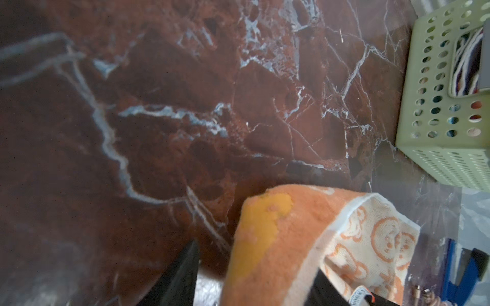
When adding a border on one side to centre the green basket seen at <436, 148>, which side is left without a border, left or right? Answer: left
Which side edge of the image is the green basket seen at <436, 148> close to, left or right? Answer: right
